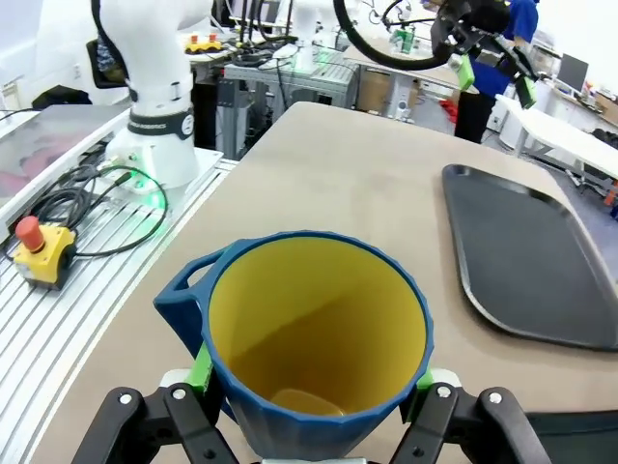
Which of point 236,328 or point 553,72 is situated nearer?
point 236,328

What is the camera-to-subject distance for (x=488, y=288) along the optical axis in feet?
1.115

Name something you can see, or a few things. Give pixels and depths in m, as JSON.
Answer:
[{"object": "mug", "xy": [310, 329], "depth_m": 0.154}, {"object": "red stop button", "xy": [34, 242], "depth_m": 0.370}]

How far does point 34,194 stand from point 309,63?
4.505ft

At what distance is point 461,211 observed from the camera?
450 millimetres

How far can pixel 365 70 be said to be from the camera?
10.071ft

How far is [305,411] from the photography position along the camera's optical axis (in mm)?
161

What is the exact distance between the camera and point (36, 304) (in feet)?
1.278

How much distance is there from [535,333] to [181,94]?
61.4 centimetres

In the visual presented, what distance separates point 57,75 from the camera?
6.712ft

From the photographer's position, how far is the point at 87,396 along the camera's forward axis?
199 millimetres

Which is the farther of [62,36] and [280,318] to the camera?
[62,36]

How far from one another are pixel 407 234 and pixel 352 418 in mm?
339

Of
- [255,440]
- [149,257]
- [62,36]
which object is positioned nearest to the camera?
[255,440]

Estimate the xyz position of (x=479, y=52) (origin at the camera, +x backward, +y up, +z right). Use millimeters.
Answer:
(-350, 231, 209)

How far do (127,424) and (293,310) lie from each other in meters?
0.084

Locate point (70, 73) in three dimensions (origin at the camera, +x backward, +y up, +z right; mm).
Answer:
(-2161, 1375, -1978)

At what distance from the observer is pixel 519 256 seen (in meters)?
0.392
